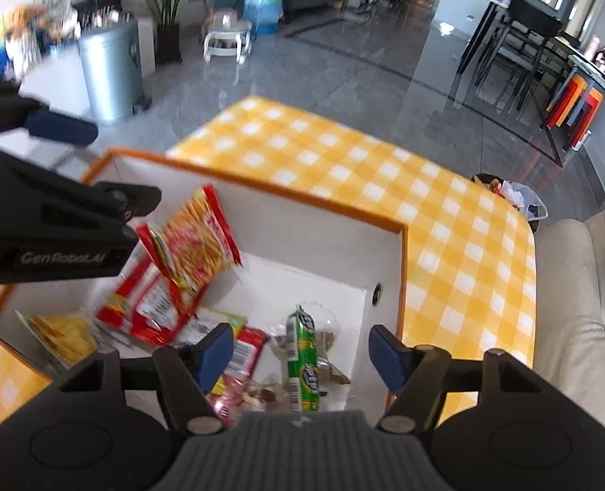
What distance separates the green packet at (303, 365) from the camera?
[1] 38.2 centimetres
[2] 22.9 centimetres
[2]
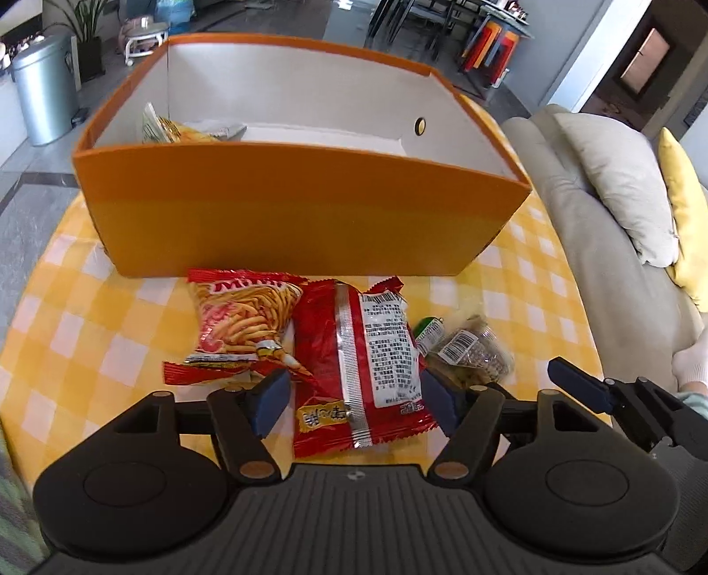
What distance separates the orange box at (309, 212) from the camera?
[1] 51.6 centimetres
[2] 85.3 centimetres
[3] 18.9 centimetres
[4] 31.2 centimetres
[3]
